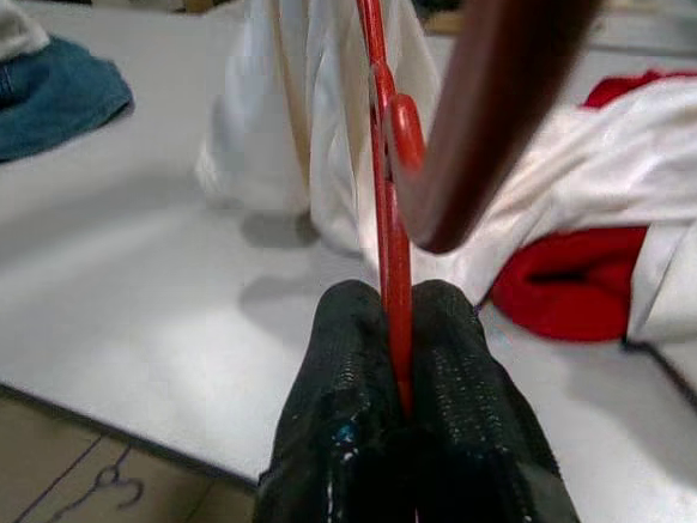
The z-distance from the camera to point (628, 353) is 9.1 in.
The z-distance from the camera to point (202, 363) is 9.3 in.
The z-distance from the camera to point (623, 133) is 10.1 in.
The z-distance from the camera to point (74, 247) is 12.1 in.
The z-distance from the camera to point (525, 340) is 9.4 in.
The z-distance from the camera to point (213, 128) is 11.3 in.
